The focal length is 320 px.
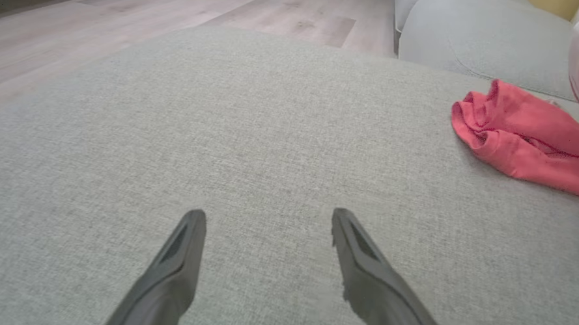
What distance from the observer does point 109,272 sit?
14.2 centimetres

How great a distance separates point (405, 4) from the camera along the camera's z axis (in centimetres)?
179.3

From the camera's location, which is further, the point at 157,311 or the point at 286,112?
the point at 286,112

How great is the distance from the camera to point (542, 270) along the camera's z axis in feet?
0.560

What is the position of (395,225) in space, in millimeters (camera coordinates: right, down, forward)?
(59, 36, 182)

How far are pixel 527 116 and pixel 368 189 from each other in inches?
5.71

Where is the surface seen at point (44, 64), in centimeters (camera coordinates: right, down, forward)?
(-86.2, -34.9, 108.0)

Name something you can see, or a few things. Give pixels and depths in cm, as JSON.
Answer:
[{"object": "garment", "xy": [528, 140], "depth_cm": 25.2}]

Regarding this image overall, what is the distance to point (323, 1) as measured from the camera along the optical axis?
2608 mm

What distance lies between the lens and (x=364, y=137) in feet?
0.802

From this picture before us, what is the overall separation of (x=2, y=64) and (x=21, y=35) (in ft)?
0.987

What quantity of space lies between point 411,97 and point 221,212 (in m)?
0.220

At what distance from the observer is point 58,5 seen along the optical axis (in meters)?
1.612

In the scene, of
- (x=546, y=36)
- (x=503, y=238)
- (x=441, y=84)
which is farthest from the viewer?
(x=546, y=36)

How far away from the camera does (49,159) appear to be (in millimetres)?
193

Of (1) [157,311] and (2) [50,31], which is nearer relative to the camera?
(1) [157,311]

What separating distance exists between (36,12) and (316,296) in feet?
6.569

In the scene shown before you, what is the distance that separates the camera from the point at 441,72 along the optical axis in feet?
1.317
